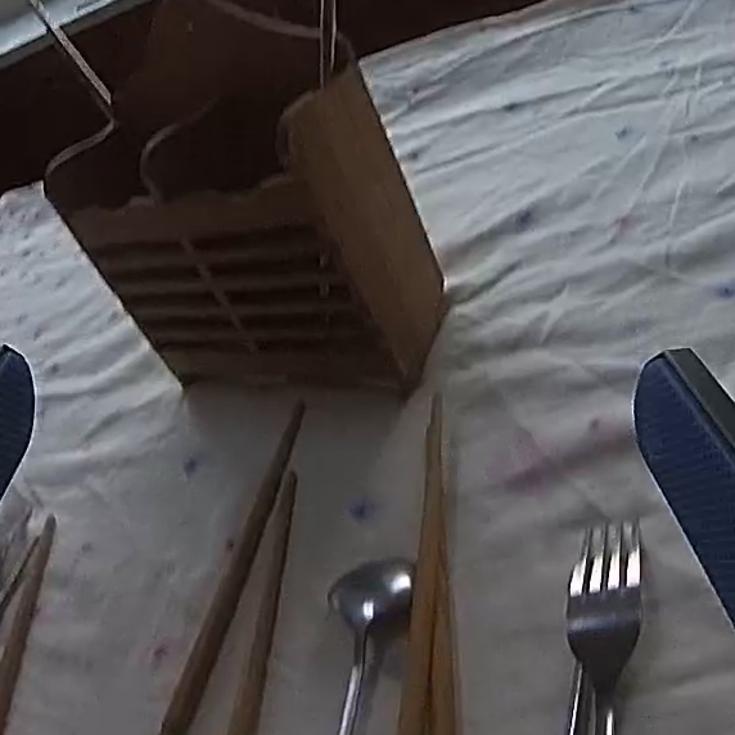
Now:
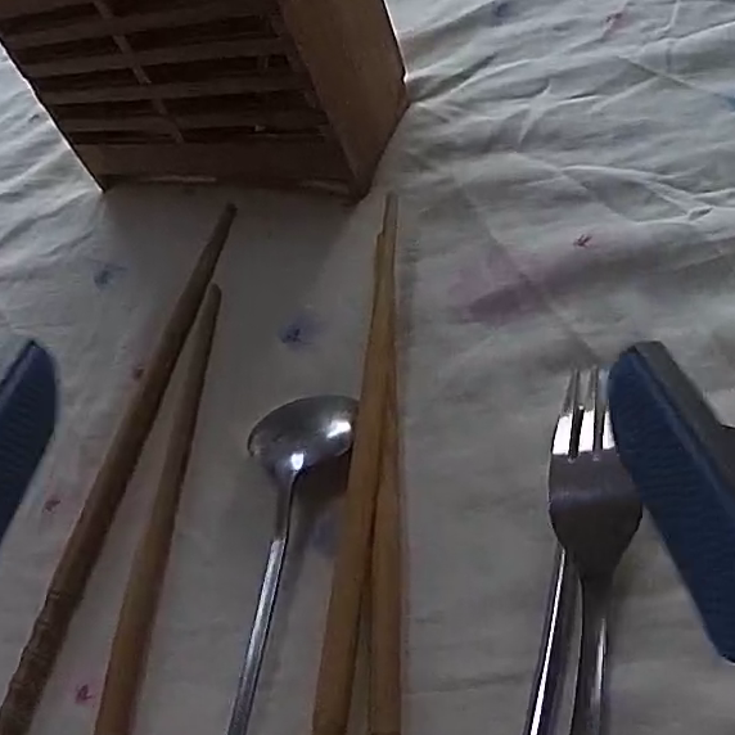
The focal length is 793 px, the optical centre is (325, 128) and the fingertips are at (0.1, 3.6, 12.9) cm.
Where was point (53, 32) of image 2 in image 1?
[142, 260]
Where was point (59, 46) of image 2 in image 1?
[148, 271]
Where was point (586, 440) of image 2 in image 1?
[595, 581]
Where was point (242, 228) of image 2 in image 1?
[311, 422]
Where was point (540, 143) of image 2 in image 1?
[558, 341]
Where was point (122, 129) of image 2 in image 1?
[203, 339]
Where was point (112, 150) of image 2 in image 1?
[193, 356]
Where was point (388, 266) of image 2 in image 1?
[436, 452]
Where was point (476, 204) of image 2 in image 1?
[505, 397]
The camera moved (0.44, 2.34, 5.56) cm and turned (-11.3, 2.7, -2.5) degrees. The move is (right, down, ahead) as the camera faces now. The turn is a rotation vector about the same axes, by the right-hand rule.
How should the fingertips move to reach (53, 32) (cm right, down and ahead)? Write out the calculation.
Match in image 1: (142, 260)
Lens distortion: too large to triangulate
Estimated depth ≈ 28.3 cm
Right of the camera ≈ -10.2 cm
Down from the camera ≈ -3.6 cm
From the fingertips = (right, down, depth) − fingertips = (-10.2, -3.6, 28.3) − (0.1, 3.6, 12.9) = (-10.3, -7.2, 15.4) cm
Would closing now pinch that exact spot? no
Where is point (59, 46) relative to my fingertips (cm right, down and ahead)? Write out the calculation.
Match in image 1: (148, 271)
Lens distortion: too large to triangulate
Estimated depth ≈ 29.3 cm
Right of the camera ≈ -10.3 cm
Down from the camera ≈ -3.1 cm
From the fingertips = (right, down, depth) − fingertips = (-10.3, -3.1, 29.3) − (0.1, 3.6, 12.9) = (-10.4, -6.7, 16.4) cm
Would closing now pinch that exact spot? no
